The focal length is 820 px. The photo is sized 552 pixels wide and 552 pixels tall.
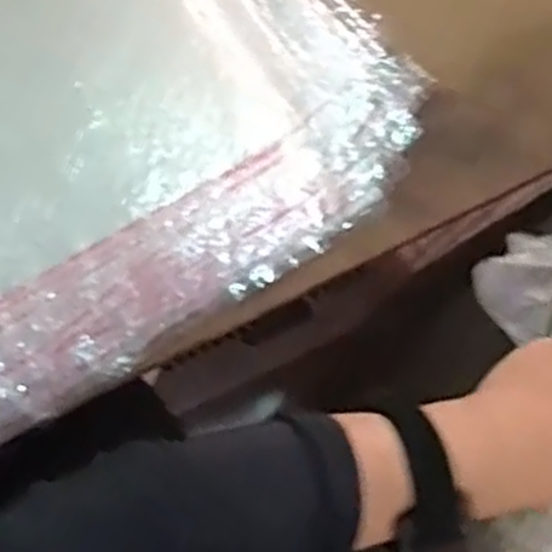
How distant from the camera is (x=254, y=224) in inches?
19.06

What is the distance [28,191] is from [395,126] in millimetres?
237

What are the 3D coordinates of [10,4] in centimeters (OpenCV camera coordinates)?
(-16.7, -17.1, 48.4)

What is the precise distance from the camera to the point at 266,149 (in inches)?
19.04

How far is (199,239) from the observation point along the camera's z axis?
0.472m

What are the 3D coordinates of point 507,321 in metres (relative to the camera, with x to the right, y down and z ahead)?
(0.128, 0.023, 0.491)

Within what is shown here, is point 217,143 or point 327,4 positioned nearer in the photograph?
point 217,143

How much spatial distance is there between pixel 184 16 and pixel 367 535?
315 millimetres

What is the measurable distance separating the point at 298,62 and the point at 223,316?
0.560ft

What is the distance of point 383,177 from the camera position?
51.9cm

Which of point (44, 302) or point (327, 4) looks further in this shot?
point (327, 4)

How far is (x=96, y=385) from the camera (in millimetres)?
477

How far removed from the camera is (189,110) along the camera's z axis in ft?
1.590

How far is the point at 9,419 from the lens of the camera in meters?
0.457

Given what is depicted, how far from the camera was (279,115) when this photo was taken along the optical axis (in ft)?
1.622

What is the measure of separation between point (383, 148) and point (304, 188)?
67 mm

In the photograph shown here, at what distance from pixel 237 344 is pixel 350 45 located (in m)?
0.638

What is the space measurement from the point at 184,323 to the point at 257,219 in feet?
0.243

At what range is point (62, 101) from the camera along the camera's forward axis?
1.570 feet

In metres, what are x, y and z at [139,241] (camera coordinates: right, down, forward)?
(-0.078, -0.020, 0.465)
